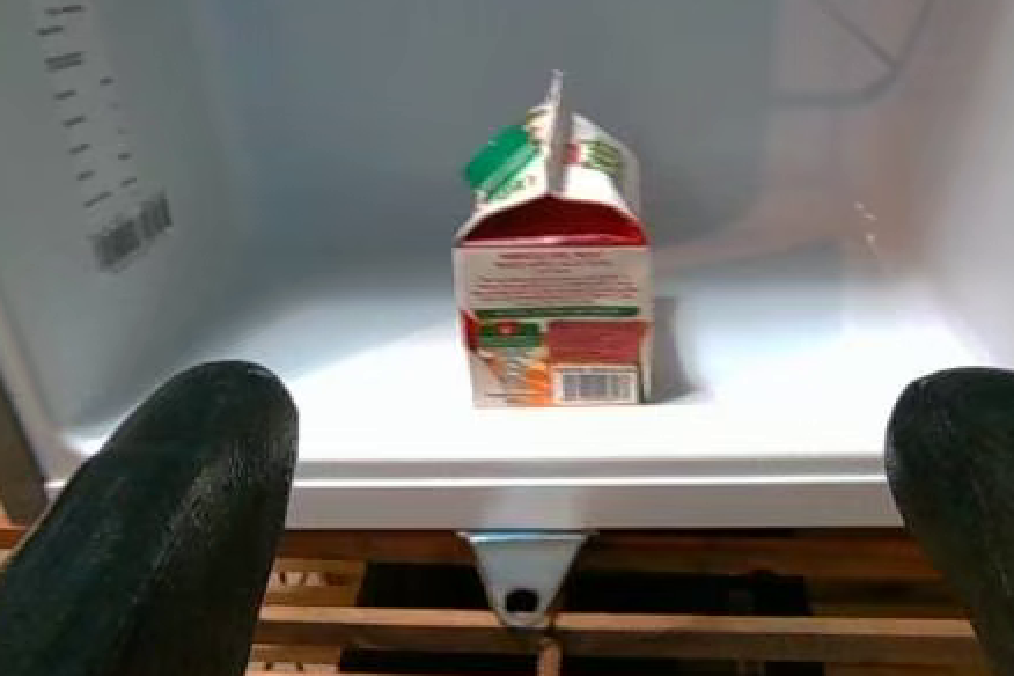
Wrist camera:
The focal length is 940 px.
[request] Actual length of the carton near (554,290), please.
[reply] 11.3 cm
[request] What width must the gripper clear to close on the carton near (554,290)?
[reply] 6.6 cm
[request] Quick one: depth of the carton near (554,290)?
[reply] 32.7 cm
